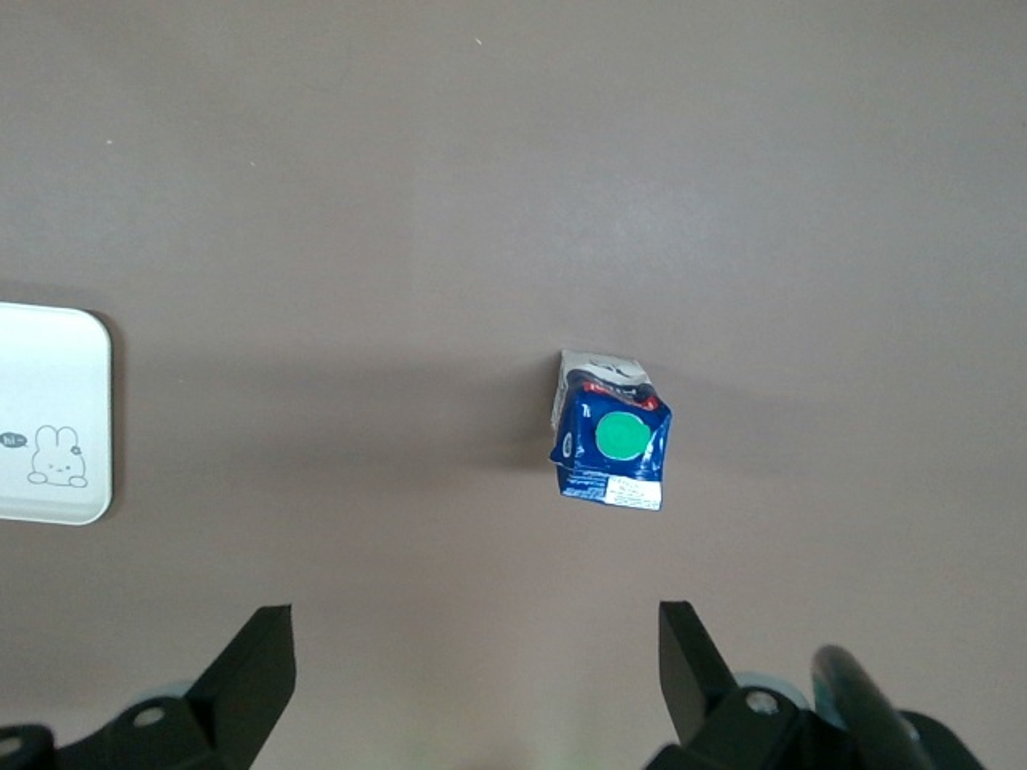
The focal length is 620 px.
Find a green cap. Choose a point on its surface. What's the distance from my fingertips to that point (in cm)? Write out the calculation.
Where the fingertips would meet: pixel (476, 613), depth ~ 16.4 cm
Green cap: pixel (621, 433), depth ~ 42.6 cm
Forward = object depth - fingertip depth = 42.6 - 16.4 = 26.2 cm
Right of the fingertips ~ 8.2 cm
Down from the fingertips ~ -2.8 cm
Total distance = sqrt(forward**2 + right**2 + down**2) = sqrt(26.2**2 + 8.2**2 + (-2.8)**2) = 27.6 cm
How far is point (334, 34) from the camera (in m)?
0.558
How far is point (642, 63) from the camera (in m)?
0.559
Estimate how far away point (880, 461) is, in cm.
62.1
